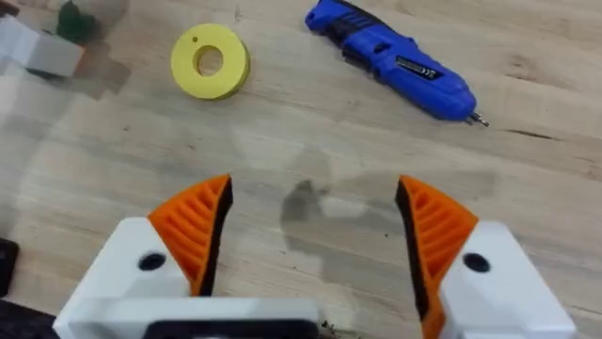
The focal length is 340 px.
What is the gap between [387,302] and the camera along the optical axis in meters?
0.396

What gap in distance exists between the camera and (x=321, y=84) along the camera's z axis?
1.341 ft

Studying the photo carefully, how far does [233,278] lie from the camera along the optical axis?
0.409 meters

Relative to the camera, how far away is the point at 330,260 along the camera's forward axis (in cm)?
40.2

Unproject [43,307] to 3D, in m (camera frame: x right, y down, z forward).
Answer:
(-0.322, 0.177, 0.424)

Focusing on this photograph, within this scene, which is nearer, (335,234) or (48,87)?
(335,234)

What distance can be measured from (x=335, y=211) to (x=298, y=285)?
0.097 meters

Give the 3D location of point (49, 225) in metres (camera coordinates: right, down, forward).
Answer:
(-0.318, 0.076, 0.427)

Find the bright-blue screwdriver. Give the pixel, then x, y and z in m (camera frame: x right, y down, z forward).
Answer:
(390, 57), at (0.091, -0.113, 0.365)

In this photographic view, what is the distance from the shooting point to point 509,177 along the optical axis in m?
0.390

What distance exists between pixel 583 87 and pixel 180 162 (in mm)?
475

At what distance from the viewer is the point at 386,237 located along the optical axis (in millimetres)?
398

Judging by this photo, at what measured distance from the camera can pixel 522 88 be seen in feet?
1.288

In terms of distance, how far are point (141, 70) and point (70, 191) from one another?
175 millimetres

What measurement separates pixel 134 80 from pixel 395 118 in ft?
1.052

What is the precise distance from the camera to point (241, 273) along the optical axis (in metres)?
0.408

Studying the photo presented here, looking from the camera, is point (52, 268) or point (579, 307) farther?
point (52, 268)
